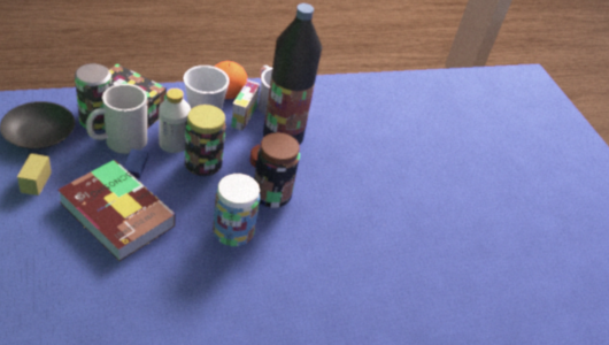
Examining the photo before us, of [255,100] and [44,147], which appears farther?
[255,100]

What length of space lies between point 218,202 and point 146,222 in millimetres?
135

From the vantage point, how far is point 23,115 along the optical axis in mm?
1308

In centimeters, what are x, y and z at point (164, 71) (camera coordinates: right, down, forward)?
(-57.4, -41.3, 271.4)

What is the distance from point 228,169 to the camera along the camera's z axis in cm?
130.6

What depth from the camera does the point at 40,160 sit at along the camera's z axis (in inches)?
47.06

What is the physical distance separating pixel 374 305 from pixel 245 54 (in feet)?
6.36

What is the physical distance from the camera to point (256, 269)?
1.15m

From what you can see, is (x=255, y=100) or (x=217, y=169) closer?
(x=217, y=169)

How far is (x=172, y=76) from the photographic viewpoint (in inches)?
106.33

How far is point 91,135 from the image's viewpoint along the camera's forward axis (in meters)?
1.26

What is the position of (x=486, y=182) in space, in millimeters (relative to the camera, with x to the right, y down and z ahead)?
(387, 21, 1394)

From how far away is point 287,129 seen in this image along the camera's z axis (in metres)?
1.33

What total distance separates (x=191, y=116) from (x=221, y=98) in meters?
0.14

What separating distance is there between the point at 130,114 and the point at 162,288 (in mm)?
338

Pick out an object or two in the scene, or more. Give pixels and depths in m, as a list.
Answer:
- bowl (37, 124): 1.308 m
- jar (277, 169): 1.174 m
- mug (123, 122): 1.238 m
- bottle (293, 76): 1.238 m

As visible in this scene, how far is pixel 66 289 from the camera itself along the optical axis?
1067 mm
